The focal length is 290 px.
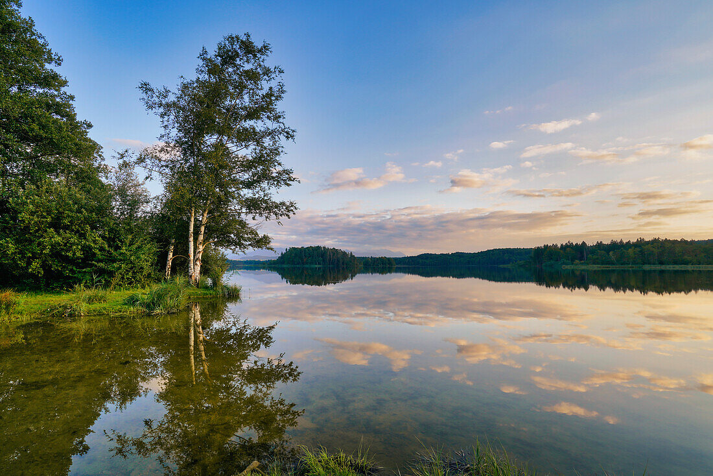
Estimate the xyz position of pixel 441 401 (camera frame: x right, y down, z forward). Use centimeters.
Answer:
(149, 289, 505)

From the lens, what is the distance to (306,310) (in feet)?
50.0

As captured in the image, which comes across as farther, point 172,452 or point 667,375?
point 667,375

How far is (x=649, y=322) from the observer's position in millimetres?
11367

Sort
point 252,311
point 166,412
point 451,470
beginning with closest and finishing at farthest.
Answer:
point 451,470, point 166,412, point 252,311

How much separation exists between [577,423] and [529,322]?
8.29 metres

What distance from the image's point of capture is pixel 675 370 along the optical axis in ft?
21.5

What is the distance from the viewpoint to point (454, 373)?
637cm

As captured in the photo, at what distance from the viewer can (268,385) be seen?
224 inches

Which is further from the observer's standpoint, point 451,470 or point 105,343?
point 105,343

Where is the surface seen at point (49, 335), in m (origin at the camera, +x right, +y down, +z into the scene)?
(-9.47, 3.01, 8.84)

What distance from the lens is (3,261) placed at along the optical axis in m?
13.2

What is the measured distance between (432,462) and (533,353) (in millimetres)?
5994

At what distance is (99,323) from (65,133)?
15.6 meters

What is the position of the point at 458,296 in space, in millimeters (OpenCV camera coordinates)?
(7478, 4297, 20984)

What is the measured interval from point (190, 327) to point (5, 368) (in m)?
4.37

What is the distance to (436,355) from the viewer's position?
772 centimetres

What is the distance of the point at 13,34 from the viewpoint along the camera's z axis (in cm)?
1784

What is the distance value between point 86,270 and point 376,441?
18451 mm

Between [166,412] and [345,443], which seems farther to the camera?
[166,412]

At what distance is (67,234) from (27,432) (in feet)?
47.0

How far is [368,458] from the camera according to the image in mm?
3525

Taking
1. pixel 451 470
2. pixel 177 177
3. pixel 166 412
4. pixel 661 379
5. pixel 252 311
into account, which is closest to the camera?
pixel 451 470
